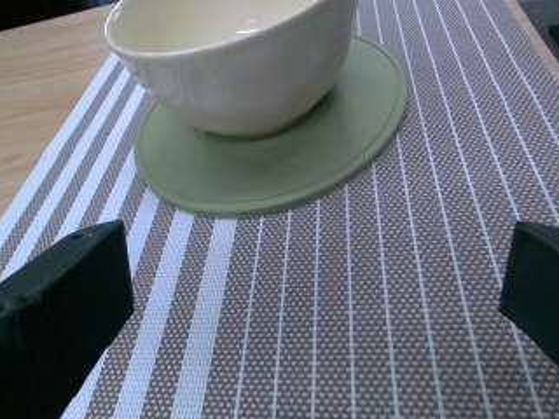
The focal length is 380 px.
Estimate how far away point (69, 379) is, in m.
0.067
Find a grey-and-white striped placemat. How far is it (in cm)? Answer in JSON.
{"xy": [402, 288], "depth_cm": 13.7}
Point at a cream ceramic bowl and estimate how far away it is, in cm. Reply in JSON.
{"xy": [233, 60], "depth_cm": 14.0}
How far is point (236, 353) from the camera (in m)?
0.138
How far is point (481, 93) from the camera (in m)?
0.189
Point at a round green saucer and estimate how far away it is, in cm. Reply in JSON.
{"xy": [325, 164], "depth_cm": 17.9}
